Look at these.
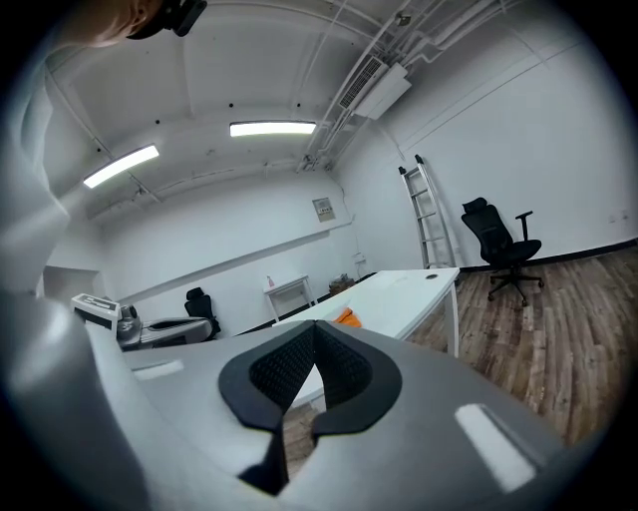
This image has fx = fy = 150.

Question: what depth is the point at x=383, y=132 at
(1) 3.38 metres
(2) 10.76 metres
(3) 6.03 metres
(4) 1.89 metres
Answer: 4

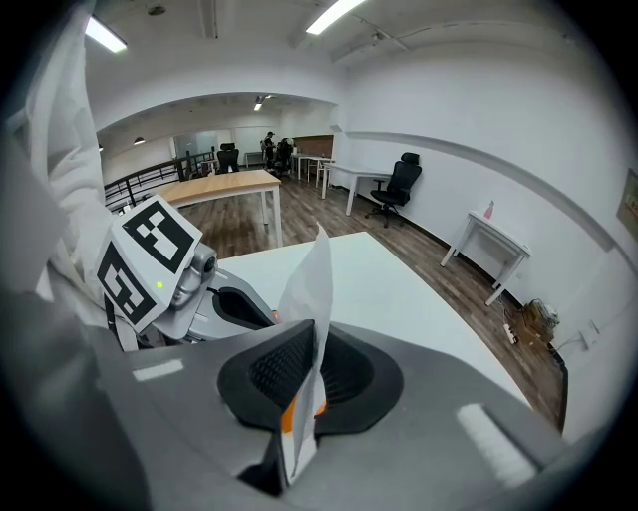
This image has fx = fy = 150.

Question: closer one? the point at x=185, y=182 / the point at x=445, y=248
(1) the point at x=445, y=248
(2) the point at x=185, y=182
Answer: 2

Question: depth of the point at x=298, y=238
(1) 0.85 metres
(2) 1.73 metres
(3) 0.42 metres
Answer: 2

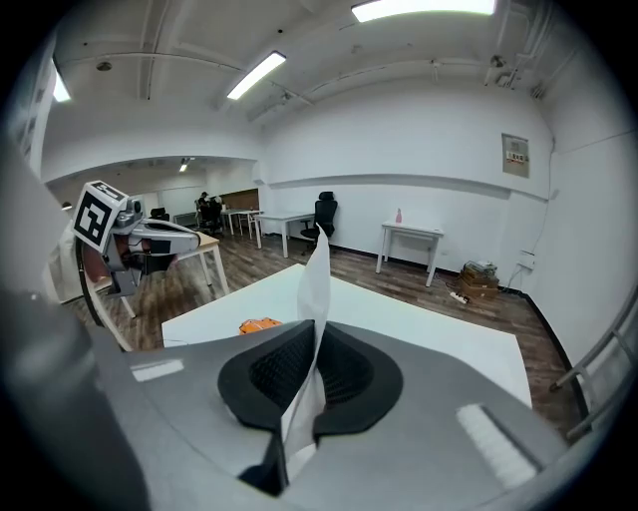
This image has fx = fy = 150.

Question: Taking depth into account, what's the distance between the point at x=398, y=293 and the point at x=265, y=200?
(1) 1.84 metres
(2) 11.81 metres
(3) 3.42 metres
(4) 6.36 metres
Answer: 3

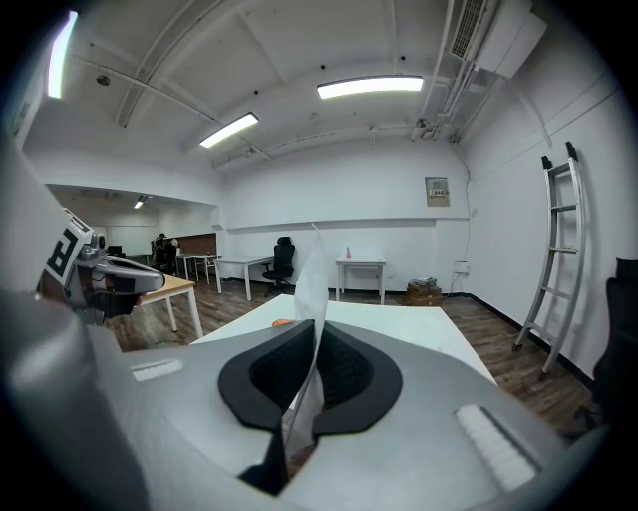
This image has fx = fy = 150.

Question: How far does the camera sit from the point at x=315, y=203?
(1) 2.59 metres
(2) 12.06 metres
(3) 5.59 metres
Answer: 1

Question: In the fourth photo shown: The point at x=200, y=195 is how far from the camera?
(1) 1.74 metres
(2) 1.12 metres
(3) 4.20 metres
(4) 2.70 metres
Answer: 4

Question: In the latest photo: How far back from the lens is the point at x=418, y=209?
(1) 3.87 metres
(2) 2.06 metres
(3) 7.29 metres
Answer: 2

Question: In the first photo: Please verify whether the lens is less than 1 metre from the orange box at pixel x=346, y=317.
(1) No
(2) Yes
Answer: 2

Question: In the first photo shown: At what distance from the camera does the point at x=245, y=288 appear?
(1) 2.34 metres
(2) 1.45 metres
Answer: 1

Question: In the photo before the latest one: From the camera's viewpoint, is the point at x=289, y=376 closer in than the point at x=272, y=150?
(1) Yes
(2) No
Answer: 1

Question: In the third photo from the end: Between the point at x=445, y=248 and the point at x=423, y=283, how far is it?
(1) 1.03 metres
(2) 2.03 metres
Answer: 2

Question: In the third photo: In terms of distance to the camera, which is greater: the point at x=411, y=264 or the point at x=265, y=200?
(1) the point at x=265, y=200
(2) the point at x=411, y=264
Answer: 1

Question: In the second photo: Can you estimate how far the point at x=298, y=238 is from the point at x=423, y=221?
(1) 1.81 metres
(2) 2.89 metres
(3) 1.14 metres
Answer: 1

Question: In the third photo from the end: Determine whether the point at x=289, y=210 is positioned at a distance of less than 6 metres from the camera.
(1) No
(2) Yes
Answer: 2

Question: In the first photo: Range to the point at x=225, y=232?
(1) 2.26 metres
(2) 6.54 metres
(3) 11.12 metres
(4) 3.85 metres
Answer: 1

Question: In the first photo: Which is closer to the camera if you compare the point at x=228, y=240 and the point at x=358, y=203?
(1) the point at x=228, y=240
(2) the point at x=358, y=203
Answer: 1

